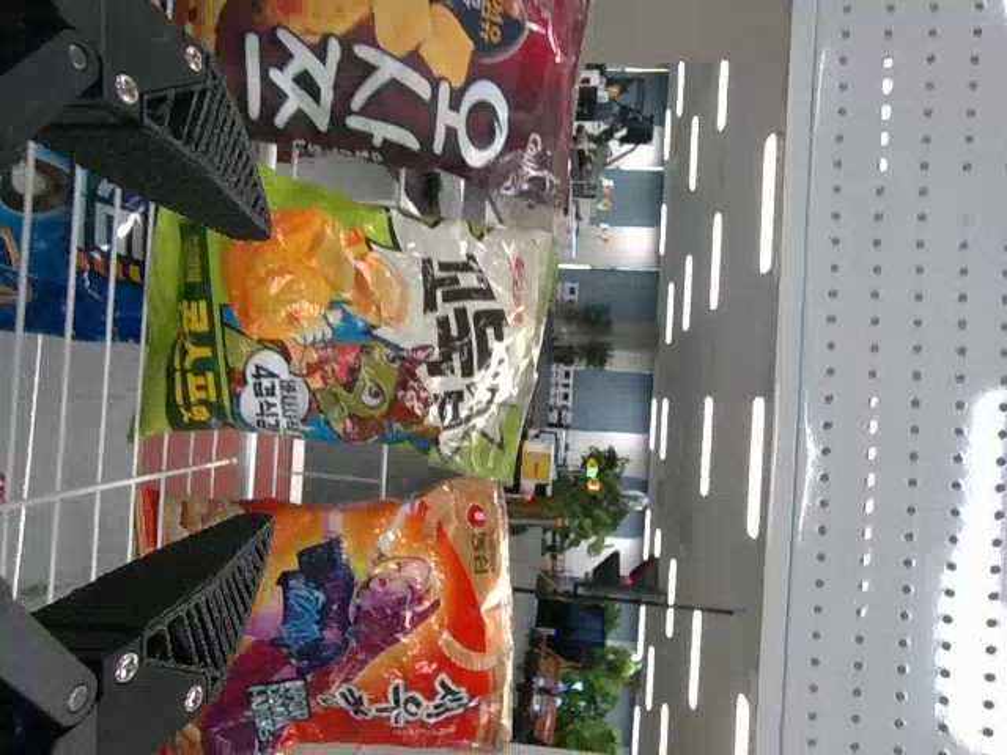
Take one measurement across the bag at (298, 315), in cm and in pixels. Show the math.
Actual size ≈ 22.6 cm
Opposite edges: (148, 296), (538, 346)
Apparent size = √((538 − 148)² + (346 − 296)²) = 393 px
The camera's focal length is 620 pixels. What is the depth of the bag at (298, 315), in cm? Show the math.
Distance = focal length × actual size / apparent size = 620 × 22.6 / 393 = 35.7 cm
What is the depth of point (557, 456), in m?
7.66
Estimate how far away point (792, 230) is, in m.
0.38
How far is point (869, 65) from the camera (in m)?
0.38
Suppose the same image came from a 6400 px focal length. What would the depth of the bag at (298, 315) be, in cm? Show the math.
Distance = focal length × actual size / apparent size = 6400 × 22.6 / 393 = 368.0 cm
